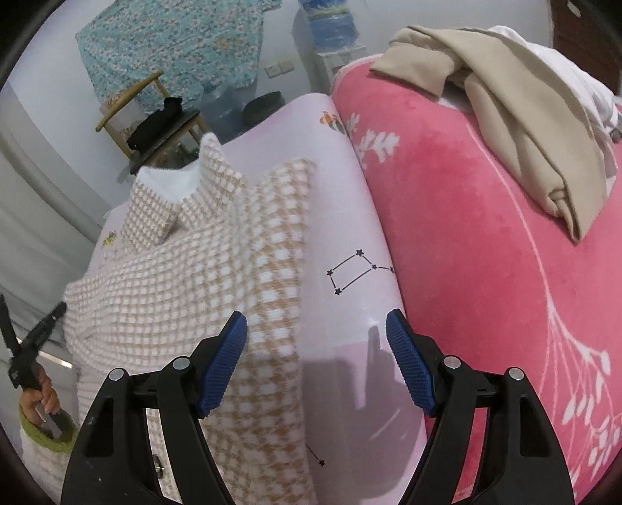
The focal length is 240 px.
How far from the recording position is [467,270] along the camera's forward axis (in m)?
0.144

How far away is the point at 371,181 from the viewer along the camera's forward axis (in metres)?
0.233

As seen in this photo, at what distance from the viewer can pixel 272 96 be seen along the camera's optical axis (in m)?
1.247

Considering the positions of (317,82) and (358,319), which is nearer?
(358,319)

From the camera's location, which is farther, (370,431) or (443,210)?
(443,210)

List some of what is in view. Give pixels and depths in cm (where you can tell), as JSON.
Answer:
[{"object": "jacket", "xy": [182, 296]}, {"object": "pink blanket", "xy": [467, 232], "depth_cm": 15.2}, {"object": "bare sheet", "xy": [350, 232], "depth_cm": 20.4}]

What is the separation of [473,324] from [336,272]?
11.1 centimetres

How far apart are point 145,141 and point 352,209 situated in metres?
1.082

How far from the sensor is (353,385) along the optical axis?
0.462ft

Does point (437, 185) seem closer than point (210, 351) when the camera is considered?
No

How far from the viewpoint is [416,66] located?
0.723ft

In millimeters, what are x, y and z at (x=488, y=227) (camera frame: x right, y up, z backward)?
(128, 21, -145)

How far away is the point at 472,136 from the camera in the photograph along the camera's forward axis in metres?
0.189

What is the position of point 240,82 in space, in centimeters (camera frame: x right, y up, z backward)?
(-46.1, 105.3, -113.0)

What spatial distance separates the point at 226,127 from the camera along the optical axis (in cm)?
129.9

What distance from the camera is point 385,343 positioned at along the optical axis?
0.149 meters

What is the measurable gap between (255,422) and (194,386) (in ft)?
0.288

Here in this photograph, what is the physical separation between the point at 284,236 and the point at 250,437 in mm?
145
